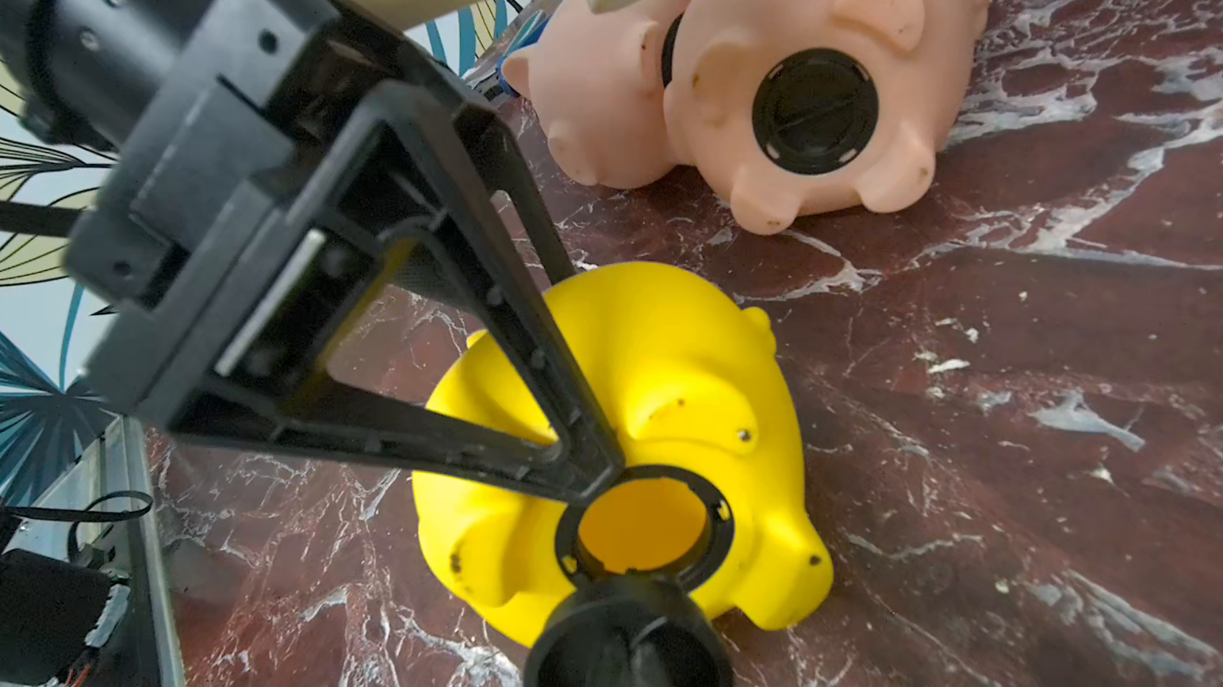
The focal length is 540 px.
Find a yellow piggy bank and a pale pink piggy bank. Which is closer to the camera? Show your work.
Yellow piggy bank: pixel (698, 517), depth ≈ 13.9 cm
Pale pink piggy bank: pixel (825, 41), depth ≈ 18.0 cm
Comparison: 13.9 < 18.0
Closer: yellow piggy bank
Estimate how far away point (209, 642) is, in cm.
30.2
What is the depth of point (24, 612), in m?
0.30
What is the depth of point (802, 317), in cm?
22.9
